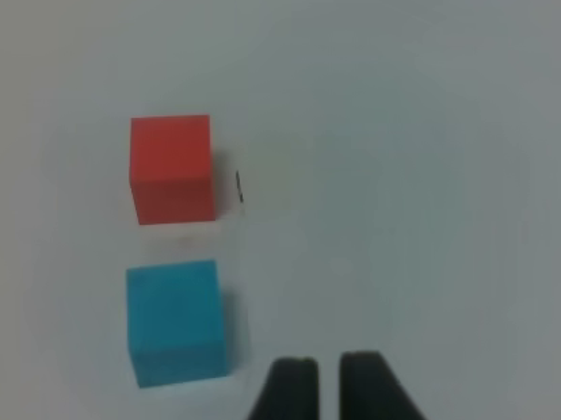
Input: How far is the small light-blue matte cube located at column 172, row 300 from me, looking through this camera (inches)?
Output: Roughly 13.9 inches from the viewpoint.
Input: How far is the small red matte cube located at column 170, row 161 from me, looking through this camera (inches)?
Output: Roughly 15.5 inches from the viewpoint.
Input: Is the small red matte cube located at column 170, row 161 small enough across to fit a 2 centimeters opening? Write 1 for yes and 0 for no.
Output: 0
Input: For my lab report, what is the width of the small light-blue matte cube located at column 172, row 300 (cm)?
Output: 4.0 centimeters
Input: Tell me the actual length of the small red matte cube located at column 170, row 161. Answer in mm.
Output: It's about 53 millimeters long.
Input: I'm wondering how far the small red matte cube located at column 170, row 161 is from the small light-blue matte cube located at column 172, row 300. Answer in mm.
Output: They're about 74 millimeters apart.
